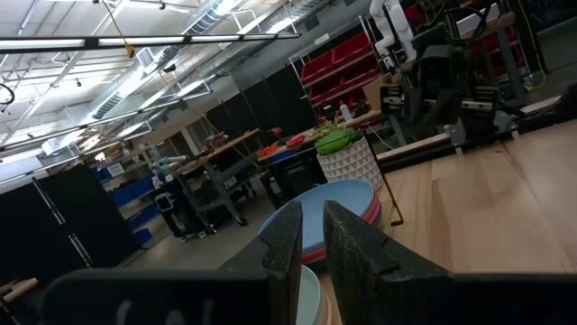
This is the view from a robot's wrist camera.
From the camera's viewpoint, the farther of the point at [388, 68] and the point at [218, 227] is the point at [218, 227].
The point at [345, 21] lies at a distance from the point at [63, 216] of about 5.29 m.
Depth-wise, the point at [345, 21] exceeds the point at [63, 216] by 0.76 m.
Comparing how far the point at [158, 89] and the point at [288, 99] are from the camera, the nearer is the point at [288, 99].
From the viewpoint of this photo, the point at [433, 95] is 0.49 m away.
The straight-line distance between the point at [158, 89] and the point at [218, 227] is 3.07 m.
